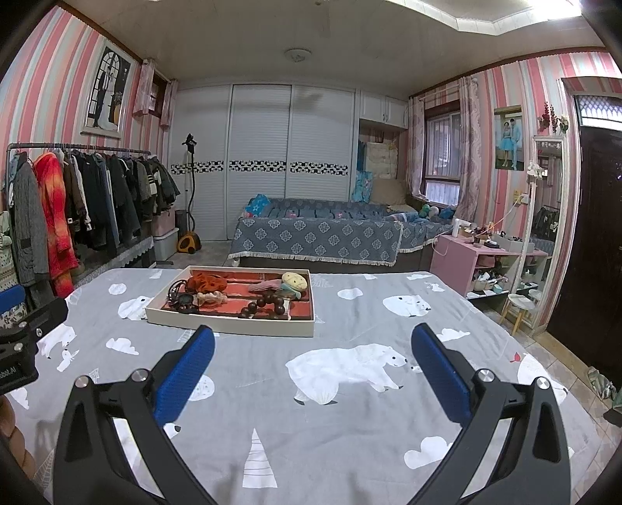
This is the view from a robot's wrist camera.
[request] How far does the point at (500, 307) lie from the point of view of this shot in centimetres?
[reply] 170 cm
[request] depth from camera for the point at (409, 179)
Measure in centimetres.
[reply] 350 cm
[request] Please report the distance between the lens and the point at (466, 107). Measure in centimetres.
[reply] 193 cm
